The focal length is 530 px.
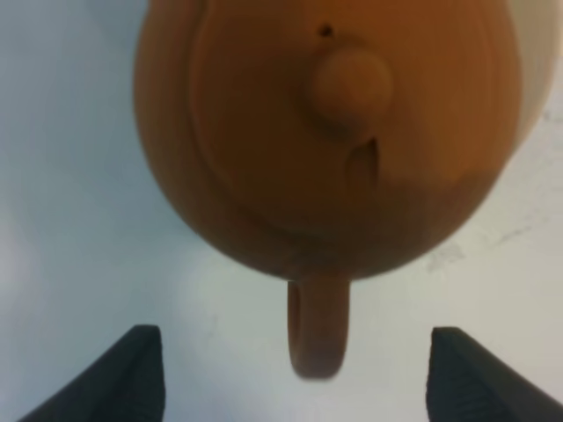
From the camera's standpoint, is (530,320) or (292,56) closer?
(292,56)

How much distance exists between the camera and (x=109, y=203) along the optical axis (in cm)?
18.3

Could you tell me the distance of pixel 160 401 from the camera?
0.288ft

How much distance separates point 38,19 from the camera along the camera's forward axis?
16.8 centimetres

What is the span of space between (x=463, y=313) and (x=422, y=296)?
0.015 meters

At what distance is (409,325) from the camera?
0.615 feet

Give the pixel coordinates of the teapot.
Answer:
(326,132)

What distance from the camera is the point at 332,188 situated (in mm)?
104

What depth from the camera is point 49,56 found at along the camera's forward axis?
0.171 meters

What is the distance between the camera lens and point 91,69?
17.2cm

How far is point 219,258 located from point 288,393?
56 millimetres

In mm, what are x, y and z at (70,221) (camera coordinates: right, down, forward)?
(-74, 2, 185)

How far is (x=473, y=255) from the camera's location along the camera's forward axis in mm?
181

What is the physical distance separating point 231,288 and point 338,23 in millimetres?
112

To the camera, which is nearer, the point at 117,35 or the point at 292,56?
the point at 292,56

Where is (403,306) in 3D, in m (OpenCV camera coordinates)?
(0.041, 0.032, 0.186)
